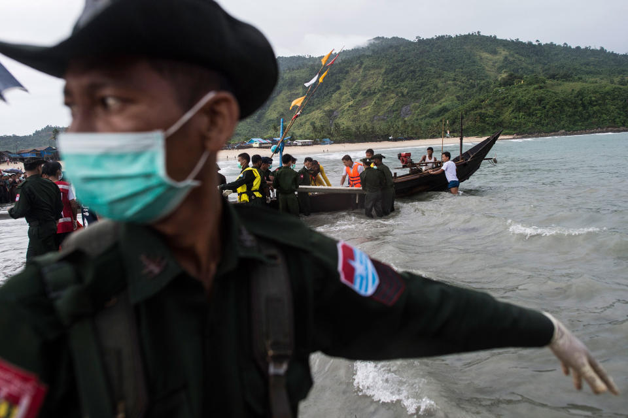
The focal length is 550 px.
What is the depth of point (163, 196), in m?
0.63
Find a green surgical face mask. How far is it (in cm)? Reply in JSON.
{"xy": [128, 171], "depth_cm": 62.6}
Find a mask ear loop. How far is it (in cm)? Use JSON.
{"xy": [184, 121], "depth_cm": 62.3}
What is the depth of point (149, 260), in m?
0.61
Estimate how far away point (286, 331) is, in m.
0.63
